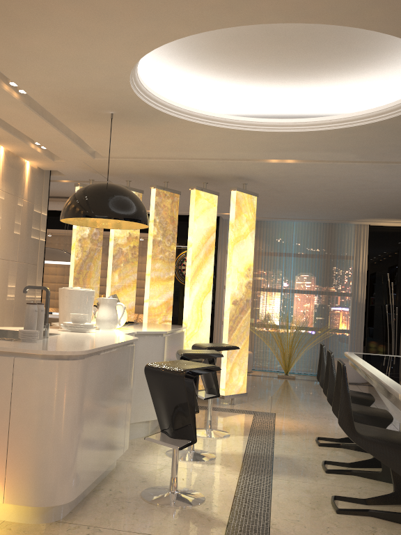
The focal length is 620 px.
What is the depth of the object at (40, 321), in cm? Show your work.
Edge pixels: (40, 303), (40, 338)
Real size ≈ 20.5 cm
Apparent size = 338 − 303 = 35 px
Distance = focal length × real size / apparent size = 620 × 20.5 / 35 = 363.1 cm
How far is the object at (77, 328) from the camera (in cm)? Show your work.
Edge pixels: (60, 326), (95, 328)
Real size ≈ 25.8 cm
Apparent size = √((95 − 60)² + (328 − 326)²) = 35 px
Distance = focal length × real size / apparent size = 620 × 25.8 / 35 = 457.0 cm
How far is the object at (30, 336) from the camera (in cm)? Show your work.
Edge pixels: (18, 335), (40, 337)
Real size ≈ 12.4 cm
Apparent size = √((40 − 18)² + (337 − 335)²) = 22 px
Distance = focal length × real size / apparent size = 620 × 12.4 / 22 = 349.5 cm
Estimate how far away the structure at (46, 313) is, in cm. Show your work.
Edge pixels: (24, 287), (47, 335)
Real size ≈ 32.4 cm
Apparent size = √((47 − 24)² + (335 − 287)²) = 53 px
Distance = focal length × real size / apparent size = 620 × 32.4 / 53 = 379.0 cm
